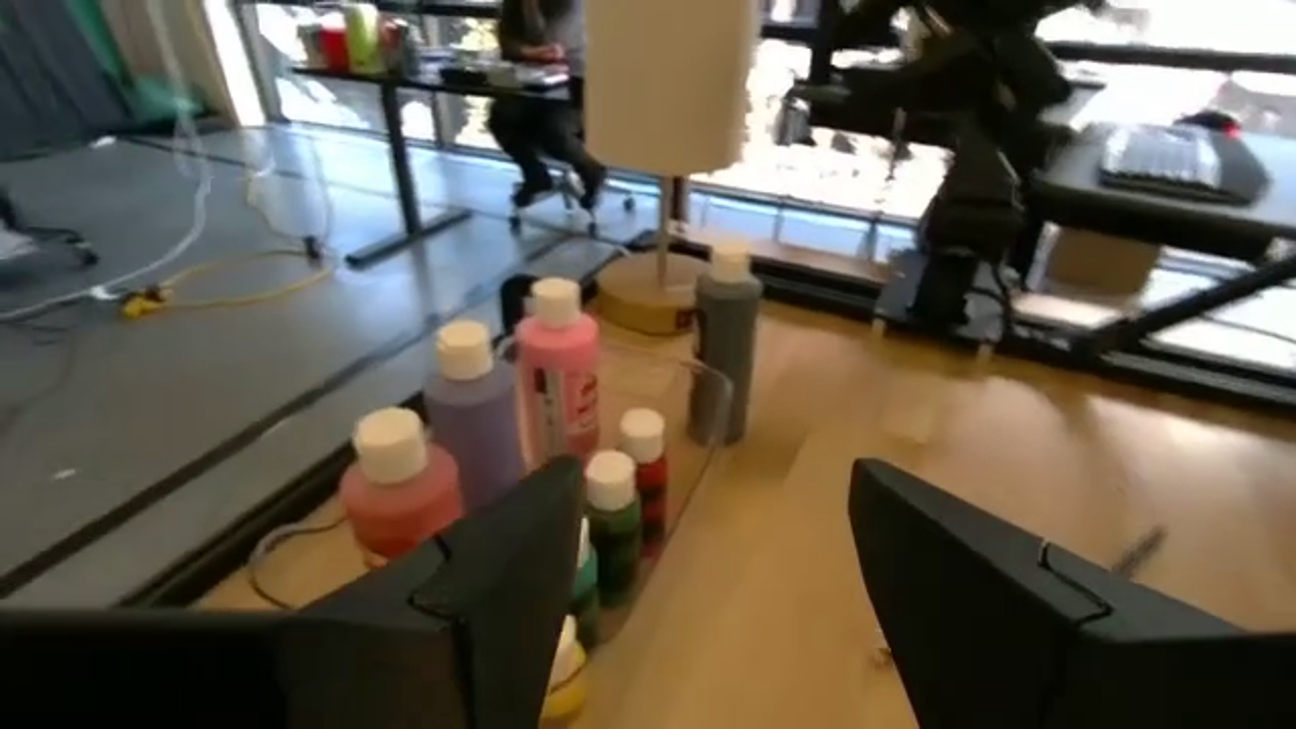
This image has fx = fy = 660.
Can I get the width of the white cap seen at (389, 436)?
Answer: Approx. 1.1 in
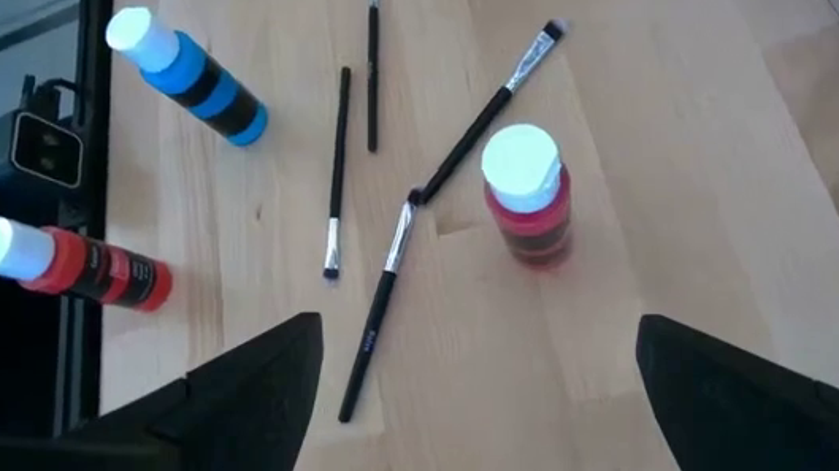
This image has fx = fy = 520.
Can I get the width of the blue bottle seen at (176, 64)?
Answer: Approx. 1.2 in
